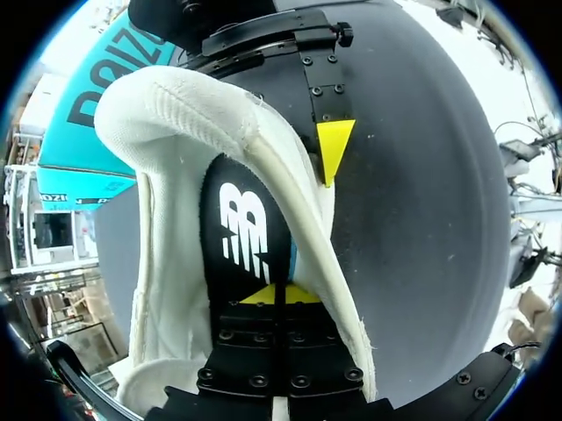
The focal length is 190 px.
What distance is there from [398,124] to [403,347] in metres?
0.185

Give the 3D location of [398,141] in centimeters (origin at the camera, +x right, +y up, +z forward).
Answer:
(8.5, 5.4, 10.8)

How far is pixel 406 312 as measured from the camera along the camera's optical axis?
106 mm

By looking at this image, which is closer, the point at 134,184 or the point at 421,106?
the point at 421,106

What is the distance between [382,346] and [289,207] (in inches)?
5.87

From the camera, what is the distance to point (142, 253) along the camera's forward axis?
0.224 feet

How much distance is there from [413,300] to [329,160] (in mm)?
121

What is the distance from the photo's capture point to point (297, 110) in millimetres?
130

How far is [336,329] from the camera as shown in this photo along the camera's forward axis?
0.067 meters

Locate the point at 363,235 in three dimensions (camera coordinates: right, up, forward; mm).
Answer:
(55, -14, 118)

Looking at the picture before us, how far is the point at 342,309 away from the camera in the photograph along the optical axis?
0.213ft

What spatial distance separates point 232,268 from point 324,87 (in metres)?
0.118

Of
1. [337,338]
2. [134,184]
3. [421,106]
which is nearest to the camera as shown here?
[337,338]

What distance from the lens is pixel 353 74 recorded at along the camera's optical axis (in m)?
0.115

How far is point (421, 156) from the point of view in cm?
10.3

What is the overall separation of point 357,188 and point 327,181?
36 millimetres

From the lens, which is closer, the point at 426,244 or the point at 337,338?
the point at 337,338

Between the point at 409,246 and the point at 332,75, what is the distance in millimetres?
119

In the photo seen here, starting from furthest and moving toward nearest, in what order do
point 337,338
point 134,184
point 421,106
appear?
1. point 134,184
2. point 421,106
3. point 337,338

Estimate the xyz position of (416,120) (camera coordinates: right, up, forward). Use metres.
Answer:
(0.105, 0.074, 0.102)

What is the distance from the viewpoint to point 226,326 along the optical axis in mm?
69

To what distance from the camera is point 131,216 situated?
0.199 metres

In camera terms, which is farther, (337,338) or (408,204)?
(408,204)
